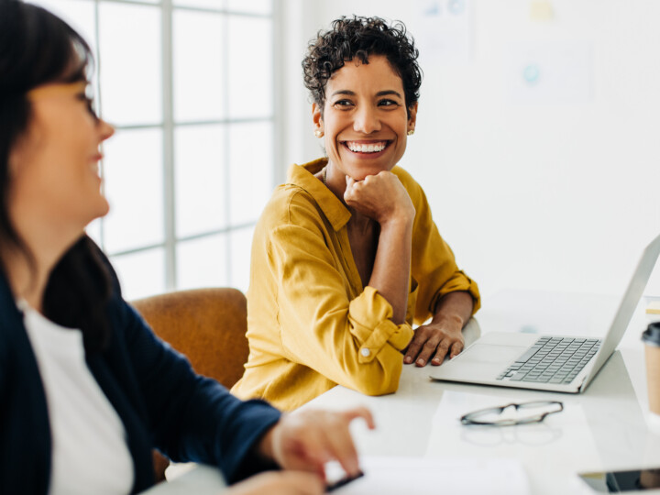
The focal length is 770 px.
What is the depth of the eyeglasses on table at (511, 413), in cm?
114.5
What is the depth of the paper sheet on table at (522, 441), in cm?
106.5
